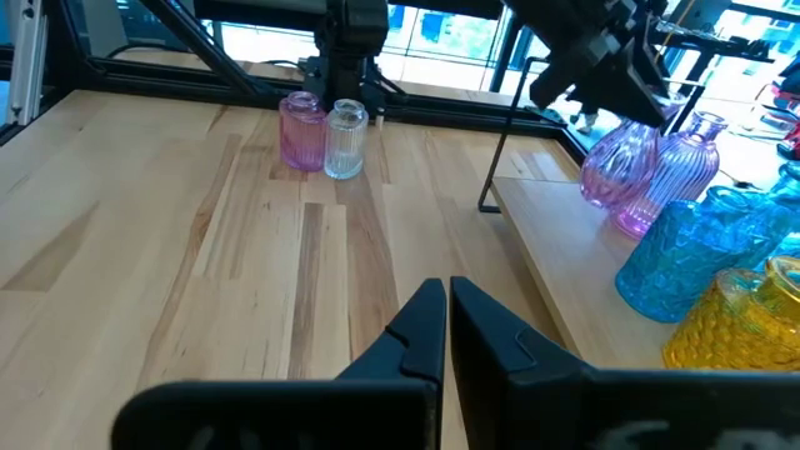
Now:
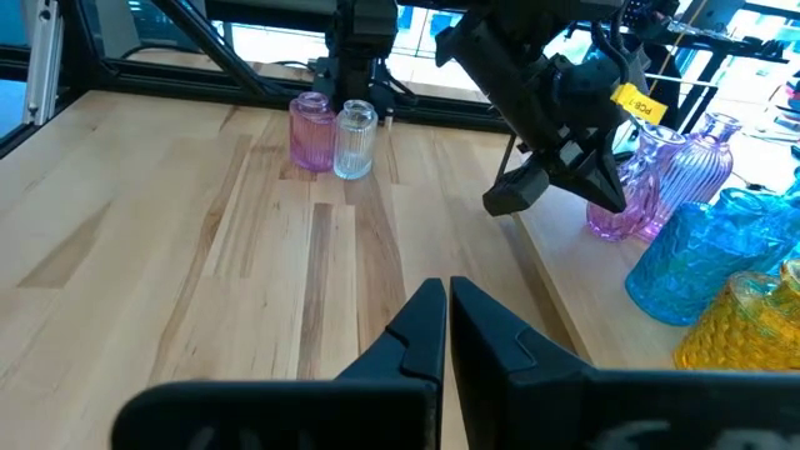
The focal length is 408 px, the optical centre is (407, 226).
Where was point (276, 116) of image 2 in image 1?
[266, 116]
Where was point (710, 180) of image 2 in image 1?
[697, 178]
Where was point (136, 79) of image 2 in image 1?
[124, 78]
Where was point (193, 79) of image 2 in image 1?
[181, 78]
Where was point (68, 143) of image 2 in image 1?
[53, 143]
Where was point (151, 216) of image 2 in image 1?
[139, 218]
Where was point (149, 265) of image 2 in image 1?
[137, 267]
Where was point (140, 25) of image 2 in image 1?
[128, 24]
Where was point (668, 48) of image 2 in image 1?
[657, 47]
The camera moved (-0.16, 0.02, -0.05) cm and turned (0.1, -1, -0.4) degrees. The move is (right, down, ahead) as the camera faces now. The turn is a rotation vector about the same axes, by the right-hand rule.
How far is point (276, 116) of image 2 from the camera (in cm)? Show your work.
Match in image 1: (266, 116)
Lens distortion: small
Without the rotation = (266, 116) rotated by (-0.1, 1, 0.4) degrees = (275, 116)
Disparity in x = 275 - 276 = -1 px, too small to triangulate
Depth ≈ 58.8 cm
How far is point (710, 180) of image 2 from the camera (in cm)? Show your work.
Match in image 1: (697, 178)
Lens distortion: small
Without the rotation = (697, 178) rotated by (-0.1, 1, 0.4) degrees = (708, 180)
Disparity in x = 708 - 710 = -2 px, too small to triangulate
Depth ≈ 37.1 cm
